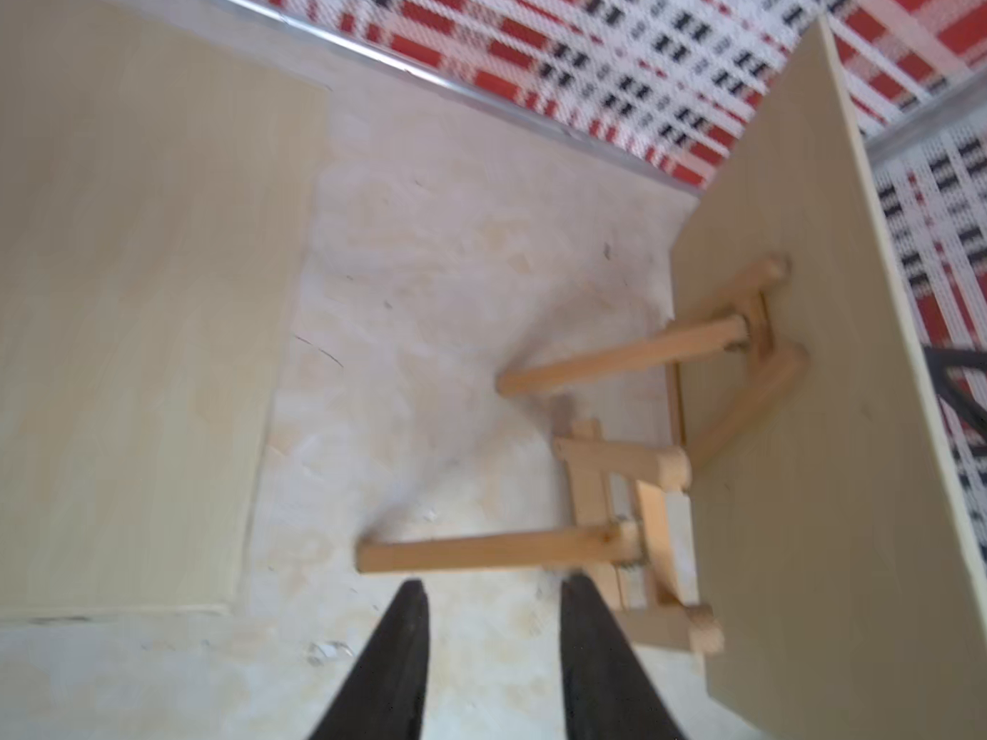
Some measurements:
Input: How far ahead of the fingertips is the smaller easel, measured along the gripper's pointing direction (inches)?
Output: about 5 inches
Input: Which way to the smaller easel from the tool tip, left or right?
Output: right
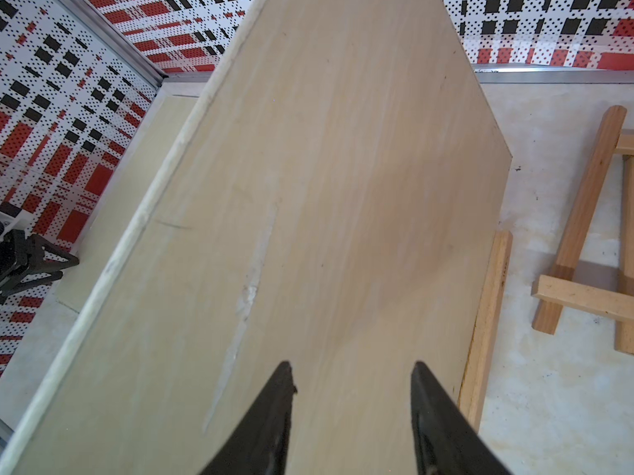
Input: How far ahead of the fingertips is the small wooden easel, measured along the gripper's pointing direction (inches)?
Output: about 6 inches
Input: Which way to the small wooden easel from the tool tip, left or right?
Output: right
